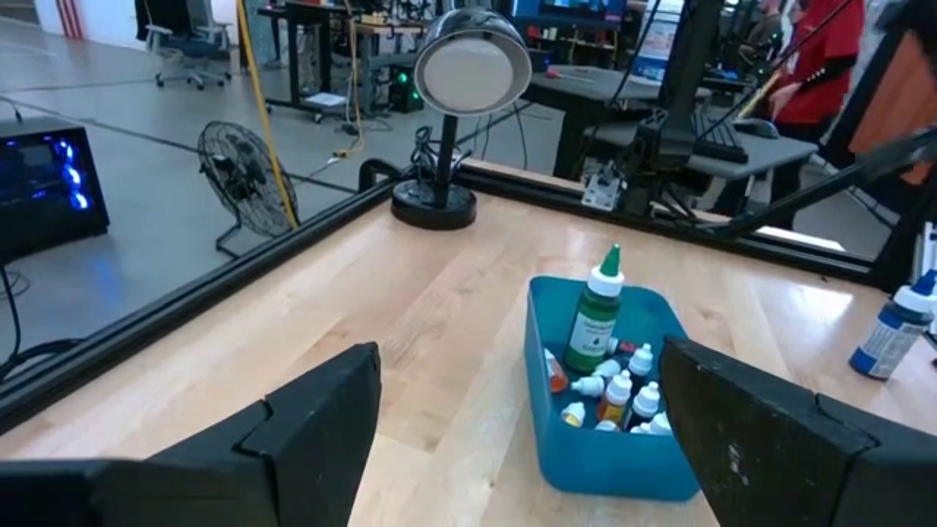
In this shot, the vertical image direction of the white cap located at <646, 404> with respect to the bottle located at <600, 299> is down.
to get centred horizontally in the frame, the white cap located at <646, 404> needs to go left.
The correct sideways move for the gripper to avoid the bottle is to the left.
